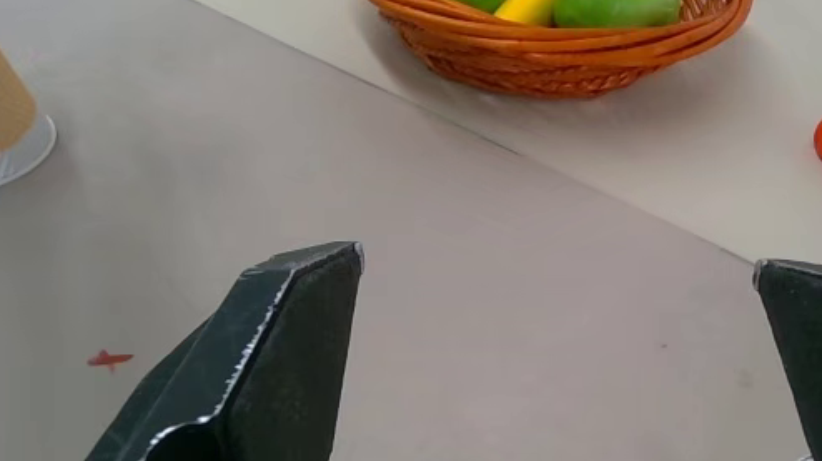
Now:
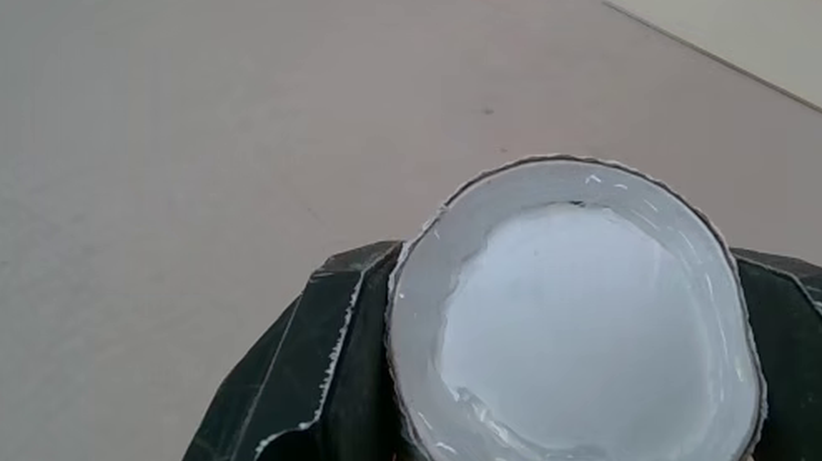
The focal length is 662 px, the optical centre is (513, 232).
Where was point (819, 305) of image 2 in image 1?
on the gripper
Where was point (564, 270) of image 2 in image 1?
out of view
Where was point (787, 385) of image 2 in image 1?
on the gripper
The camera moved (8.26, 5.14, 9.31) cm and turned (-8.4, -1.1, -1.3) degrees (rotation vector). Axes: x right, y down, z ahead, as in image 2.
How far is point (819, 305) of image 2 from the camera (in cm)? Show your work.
Same point in image 1: it moves with the camera, so can't triangulate
Estimated depth ≈ 7.2 cm
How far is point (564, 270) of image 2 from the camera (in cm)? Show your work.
Same point in image 1: out of view, so can't triangulate
Estimated depth ≈ 8.4 cm
